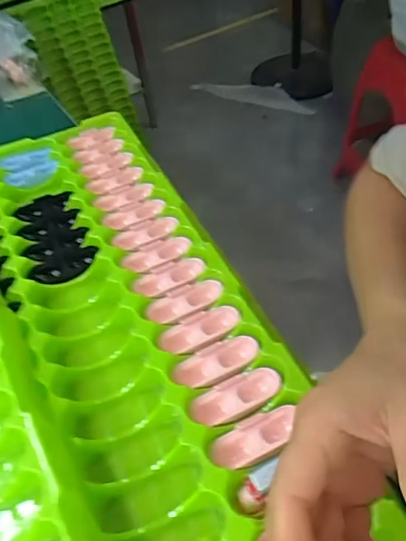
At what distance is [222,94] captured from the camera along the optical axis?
204.9cm

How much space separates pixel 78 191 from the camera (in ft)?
1.628

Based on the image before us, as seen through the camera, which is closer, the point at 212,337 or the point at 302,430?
the point at 302,430

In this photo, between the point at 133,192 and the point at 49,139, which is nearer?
the point at 133,192

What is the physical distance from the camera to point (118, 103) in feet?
5.946

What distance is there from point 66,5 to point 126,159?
1.249m

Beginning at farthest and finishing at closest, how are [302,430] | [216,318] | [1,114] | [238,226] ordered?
[238,226], [1,114], [216,318], [302,430]

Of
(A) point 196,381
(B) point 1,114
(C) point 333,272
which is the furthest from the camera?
(C) point 333,272

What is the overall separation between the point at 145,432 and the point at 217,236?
4.023 ft

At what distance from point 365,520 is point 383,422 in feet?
0.164

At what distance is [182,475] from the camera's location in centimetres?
31.4

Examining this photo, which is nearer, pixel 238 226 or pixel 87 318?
pixel 87 318

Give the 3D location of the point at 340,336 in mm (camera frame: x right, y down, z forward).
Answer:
(410, 196, 1449)

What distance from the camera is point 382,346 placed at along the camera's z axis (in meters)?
0.223

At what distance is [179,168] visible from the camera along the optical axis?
6.259 ft

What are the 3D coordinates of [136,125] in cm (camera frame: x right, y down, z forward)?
(-24.0, -52.8, 179.1)

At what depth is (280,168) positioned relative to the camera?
195.2 centimetres

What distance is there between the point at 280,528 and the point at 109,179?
0.408 meters

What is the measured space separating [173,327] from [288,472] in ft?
0.644

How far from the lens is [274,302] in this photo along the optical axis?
55.17 inches

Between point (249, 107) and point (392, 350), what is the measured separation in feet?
6.371

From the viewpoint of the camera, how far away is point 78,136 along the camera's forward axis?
22.64 inches

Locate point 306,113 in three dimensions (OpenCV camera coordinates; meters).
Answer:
(0.429, -0.651, 2.008)
